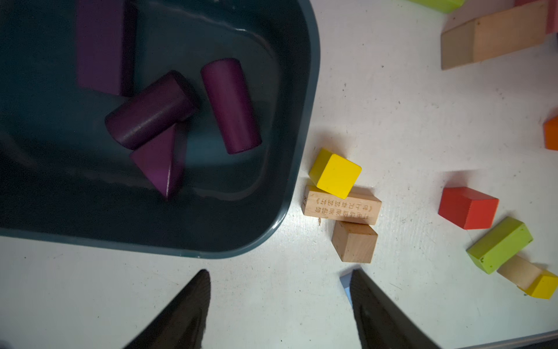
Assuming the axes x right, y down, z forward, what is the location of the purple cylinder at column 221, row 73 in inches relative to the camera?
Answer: (-1.6, -2.5, 5.3)
